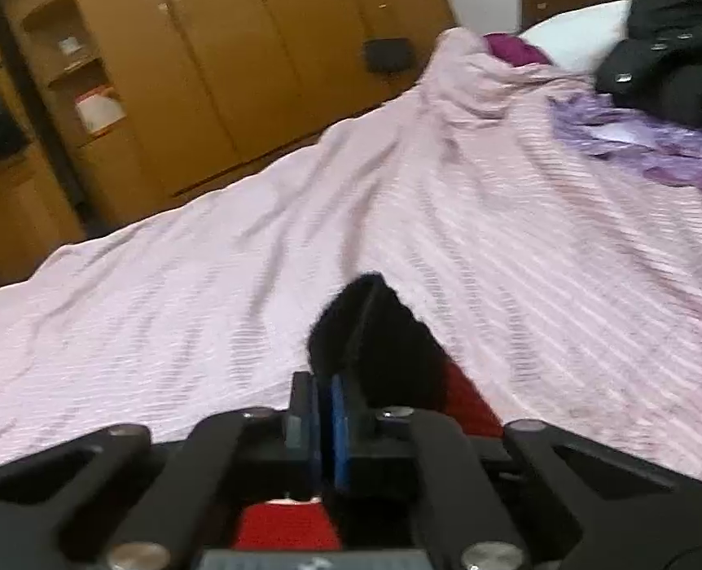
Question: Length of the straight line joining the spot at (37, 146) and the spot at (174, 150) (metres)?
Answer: 0.896 metres

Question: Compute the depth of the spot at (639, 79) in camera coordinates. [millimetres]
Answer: 612 millimetres

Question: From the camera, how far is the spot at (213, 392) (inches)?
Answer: 23.7 inches

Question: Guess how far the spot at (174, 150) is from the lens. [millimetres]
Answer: 2653 millimetres

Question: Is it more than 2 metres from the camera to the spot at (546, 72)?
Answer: no

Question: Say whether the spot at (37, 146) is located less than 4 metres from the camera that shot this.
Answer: yes

